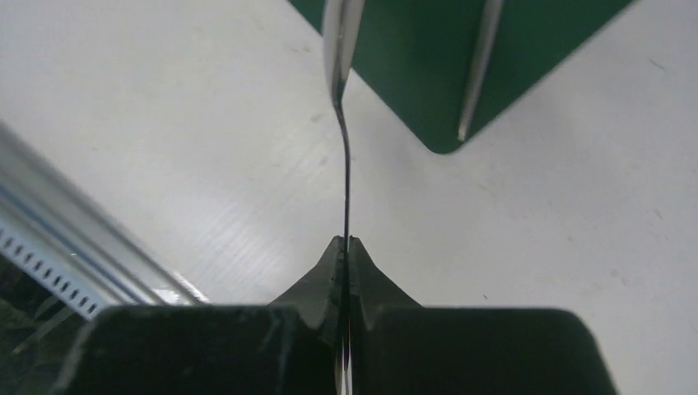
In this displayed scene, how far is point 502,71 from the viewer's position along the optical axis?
207mm

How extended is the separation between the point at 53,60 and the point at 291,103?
0.18m

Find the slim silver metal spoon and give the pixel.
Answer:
(340, 41)

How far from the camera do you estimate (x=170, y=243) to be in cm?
29.9

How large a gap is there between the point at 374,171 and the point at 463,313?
0.21 metres

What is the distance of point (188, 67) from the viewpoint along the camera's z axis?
0.24 meters

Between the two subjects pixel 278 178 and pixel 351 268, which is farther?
pixel 278 178

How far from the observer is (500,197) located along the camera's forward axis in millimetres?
236

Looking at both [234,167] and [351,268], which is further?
[234,167]

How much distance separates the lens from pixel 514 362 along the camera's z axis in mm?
31

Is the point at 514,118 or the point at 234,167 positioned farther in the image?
the point at 234,167

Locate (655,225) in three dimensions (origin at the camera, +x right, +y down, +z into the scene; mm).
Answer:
(195, 16, 225)

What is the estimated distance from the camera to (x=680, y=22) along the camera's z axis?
0.18m

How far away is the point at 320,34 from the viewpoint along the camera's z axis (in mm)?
218

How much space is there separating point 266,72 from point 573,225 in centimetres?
22.7

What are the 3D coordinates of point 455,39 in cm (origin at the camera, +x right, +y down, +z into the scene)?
(6.2, -9.3, 20.5)

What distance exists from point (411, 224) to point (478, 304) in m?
0.08

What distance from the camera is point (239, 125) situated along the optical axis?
249 millimetres
